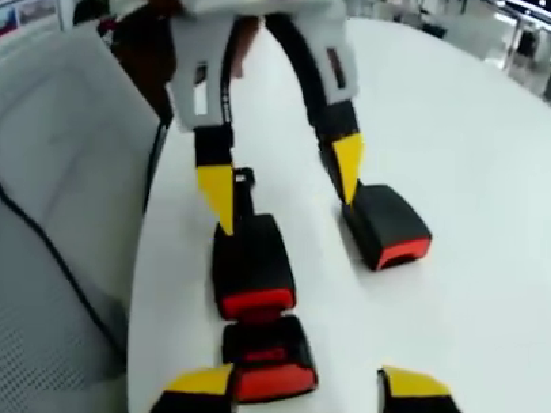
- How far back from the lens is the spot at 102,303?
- Approx. 18.2 cm.
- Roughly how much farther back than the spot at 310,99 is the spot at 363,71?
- Approx. 37.9 cm.
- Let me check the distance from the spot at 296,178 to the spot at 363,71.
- Approx. 40.2 cm.
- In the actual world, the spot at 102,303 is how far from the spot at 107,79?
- Approx. 23.7 cm.
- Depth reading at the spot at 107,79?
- Approx. 26.1 cm.
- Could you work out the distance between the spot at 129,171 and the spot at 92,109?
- Approx. 7.9 cm.
